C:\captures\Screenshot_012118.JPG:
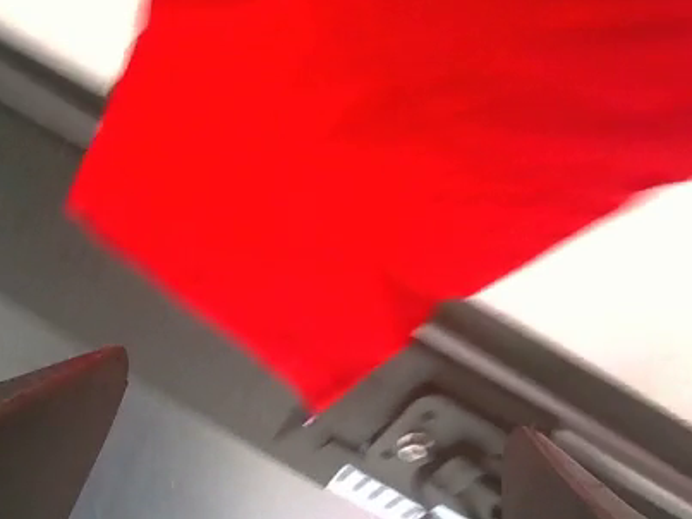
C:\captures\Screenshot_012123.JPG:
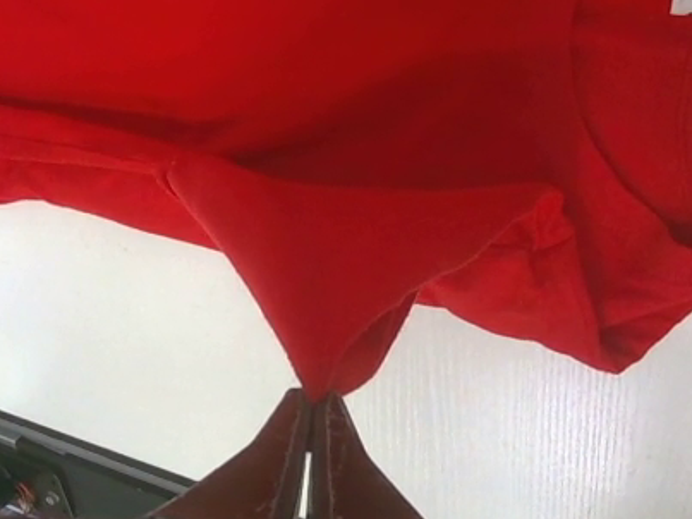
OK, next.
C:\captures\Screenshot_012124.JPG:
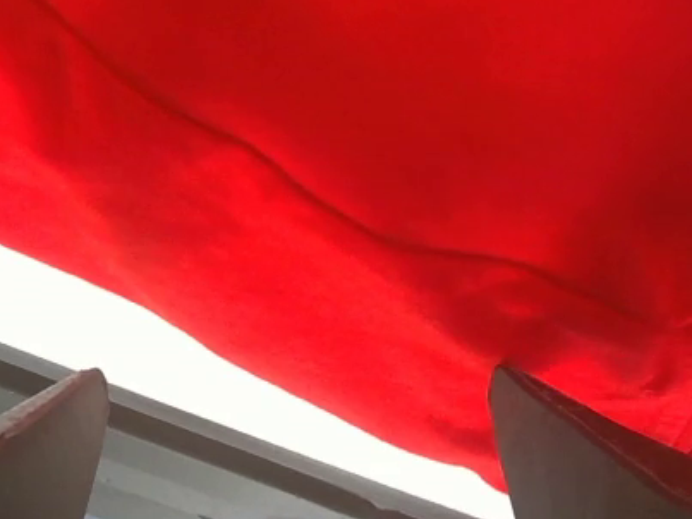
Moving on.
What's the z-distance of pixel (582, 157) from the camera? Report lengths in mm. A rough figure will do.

116

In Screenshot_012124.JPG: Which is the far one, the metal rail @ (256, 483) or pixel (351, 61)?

metal rail @ (256, 483)

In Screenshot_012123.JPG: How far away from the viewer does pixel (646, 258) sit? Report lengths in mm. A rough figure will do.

297

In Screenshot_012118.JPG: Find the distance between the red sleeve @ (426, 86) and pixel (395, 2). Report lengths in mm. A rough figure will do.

31

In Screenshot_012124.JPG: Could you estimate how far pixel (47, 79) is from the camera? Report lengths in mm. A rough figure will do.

125

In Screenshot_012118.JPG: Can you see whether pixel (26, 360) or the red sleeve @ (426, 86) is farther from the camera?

pixel (26, 360)

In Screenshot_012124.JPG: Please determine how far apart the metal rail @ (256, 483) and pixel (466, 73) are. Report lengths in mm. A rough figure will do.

216

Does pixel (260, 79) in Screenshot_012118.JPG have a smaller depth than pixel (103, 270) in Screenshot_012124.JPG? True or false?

False.

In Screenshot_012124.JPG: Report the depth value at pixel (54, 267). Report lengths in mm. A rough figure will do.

171

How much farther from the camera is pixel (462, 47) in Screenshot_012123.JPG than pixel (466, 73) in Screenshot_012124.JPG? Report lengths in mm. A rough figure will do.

181

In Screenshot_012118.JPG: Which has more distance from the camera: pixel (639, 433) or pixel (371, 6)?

pixel (639, 433)

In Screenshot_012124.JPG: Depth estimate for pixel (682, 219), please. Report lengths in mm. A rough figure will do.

123

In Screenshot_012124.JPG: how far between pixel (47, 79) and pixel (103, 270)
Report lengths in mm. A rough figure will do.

55

